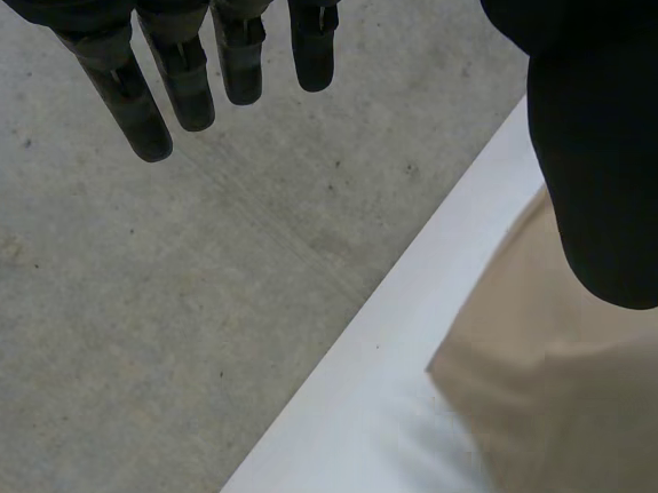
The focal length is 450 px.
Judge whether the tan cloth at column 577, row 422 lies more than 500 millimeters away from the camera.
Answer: no
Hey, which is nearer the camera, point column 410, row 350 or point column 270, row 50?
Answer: I'd say point column 410, row 350.
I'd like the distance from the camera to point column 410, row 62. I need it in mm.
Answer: The depth is 734 millimeters.
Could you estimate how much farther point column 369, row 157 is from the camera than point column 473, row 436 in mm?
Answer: Approximately 419 millimeters.
